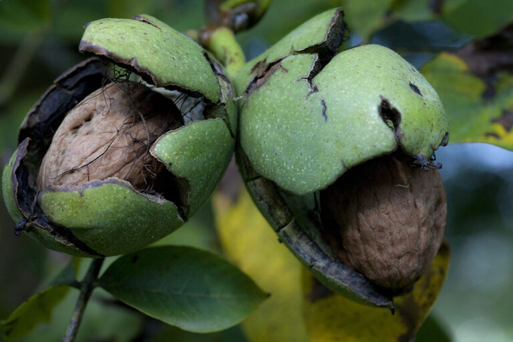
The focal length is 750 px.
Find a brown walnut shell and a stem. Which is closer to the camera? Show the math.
Brown walnut shell: pixel (109, 138), depth ≈ 14.5 cm
Stem: pixel (226, 49), depth ≈ 17.4 cm
Depths: 14.5 < 17.4
Answer: brown walnut shell
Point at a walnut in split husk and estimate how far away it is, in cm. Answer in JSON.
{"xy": [122, 141], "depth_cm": 14.5}
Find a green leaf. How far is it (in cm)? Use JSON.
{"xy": [184, 287], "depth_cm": 16.5}
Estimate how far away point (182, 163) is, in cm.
14.1
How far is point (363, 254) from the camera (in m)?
0.15
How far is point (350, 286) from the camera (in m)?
0.15
